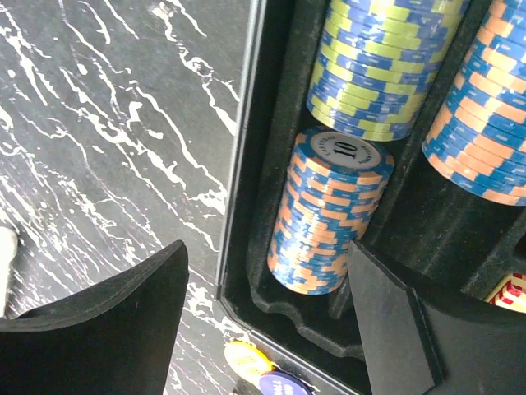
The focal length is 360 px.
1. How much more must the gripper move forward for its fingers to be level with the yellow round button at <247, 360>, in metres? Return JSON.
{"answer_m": 0.009}
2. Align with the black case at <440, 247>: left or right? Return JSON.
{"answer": "right"}
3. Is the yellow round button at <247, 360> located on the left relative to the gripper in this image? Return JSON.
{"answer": true}
